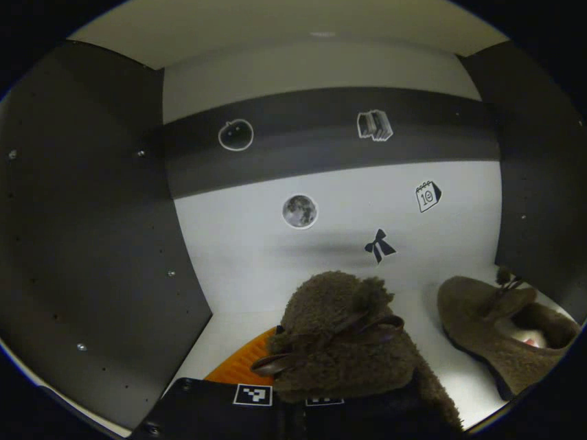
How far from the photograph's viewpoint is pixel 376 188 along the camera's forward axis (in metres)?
0.237

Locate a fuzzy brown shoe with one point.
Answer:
(341, 346)

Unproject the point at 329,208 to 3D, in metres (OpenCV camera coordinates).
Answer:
(0.041, -0.015, 0.245)

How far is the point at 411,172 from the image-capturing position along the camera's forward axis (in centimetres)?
23.0

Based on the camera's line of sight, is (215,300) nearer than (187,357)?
No

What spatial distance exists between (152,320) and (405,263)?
312mm

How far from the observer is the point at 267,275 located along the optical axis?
26.9cm

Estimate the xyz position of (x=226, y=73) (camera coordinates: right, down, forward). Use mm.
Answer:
(-82, -209, 207)

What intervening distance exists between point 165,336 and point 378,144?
342mm

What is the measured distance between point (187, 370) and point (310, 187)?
282mm

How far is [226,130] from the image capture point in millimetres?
227

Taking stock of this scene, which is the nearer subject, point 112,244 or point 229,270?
point 112,244

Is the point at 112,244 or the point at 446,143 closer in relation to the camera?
the point at 112,244

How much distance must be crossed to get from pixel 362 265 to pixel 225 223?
180 millimetres

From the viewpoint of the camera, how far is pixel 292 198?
9.59 inches

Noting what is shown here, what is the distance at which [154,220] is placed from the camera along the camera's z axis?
0.712 ft

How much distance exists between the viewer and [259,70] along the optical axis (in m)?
0.206

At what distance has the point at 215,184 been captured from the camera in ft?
0.794
